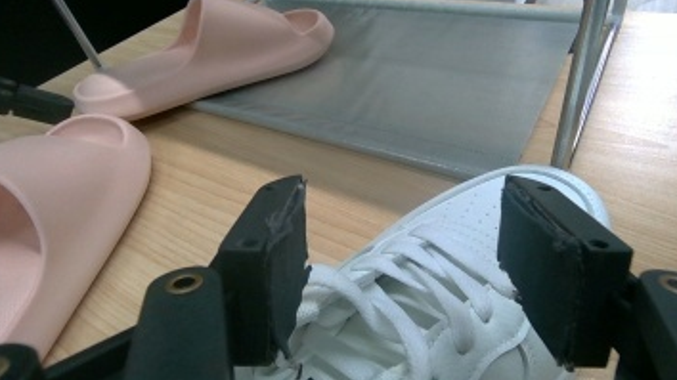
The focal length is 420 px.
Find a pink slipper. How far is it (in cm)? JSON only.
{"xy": [243, 44], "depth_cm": 39.1}
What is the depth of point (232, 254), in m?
0.071
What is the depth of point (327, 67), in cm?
42.3
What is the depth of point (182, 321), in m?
0.059
